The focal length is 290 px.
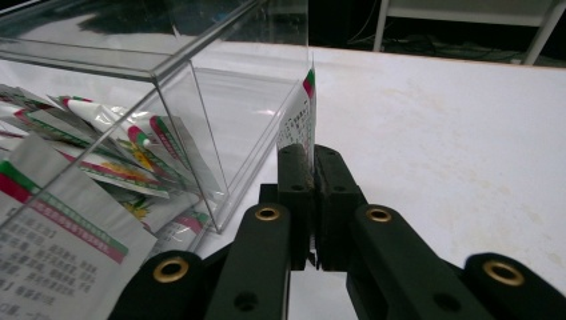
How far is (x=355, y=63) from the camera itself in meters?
0.336

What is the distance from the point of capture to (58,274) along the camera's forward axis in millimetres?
90

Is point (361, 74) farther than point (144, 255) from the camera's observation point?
Yes

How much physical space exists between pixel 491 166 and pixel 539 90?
13.5 cm

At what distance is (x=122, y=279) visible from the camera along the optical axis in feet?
0.386

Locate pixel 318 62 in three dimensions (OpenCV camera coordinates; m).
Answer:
(0.042, -0.116, 0.342)

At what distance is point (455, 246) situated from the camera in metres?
0.170

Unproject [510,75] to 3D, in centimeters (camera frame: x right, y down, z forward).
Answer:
(23.7, -8.8, 29.9)

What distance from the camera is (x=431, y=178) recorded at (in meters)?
0.207

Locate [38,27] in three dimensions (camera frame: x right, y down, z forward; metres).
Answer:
(-0.164, -0.089, 0.194)

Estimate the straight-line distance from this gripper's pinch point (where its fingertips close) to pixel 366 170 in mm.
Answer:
117

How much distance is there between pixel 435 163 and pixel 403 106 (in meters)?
0.076

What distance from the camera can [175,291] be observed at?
0.169ft

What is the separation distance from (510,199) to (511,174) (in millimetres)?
25

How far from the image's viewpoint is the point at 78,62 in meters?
0.116

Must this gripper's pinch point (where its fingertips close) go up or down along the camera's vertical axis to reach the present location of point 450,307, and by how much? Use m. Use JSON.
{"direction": "down", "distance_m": 0.018}

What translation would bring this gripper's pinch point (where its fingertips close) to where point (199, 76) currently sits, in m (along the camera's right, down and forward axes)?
(-0.046, -0.044, 0.019)

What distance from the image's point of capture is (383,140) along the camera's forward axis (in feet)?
0.780

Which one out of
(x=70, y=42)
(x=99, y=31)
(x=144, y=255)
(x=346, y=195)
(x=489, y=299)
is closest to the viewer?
(x=489, y=299)

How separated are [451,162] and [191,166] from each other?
0.615 feet

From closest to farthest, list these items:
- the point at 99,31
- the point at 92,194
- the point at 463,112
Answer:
1. the point at 92,194
2. the point at 99,31
3. the point at 463,112

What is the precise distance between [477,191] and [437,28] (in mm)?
2031

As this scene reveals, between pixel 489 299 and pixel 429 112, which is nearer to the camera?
pixel 489 299

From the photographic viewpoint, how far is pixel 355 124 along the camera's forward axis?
0.255m

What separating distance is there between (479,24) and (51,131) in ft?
7.146

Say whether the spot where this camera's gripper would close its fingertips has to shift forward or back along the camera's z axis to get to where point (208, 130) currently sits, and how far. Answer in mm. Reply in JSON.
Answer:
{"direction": "forward", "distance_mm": 35}
